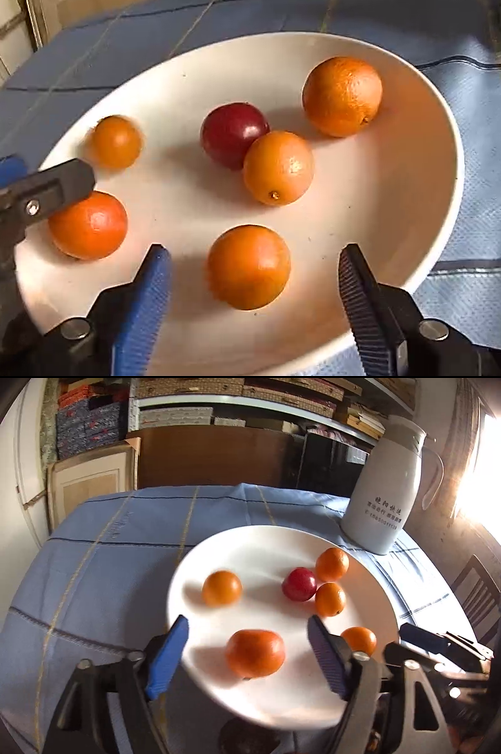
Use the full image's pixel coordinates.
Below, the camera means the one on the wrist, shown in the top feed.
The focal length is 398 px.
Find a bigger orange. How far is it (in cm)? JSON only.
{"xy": [343, 96], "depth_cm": 20.8}
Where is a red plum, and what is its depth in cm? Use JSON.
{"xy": [233, 135], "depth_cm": 21.7}
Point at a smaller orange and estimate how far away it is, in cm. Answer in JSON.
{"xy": [114, 141], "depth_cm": 24.4}
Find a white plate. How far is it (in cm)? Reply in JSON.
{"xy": [415, 178], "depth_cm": 18.3}
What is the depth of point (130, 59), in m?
0.42
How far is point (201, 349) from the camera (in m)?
0.16
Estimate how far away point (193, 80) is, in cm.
30.3
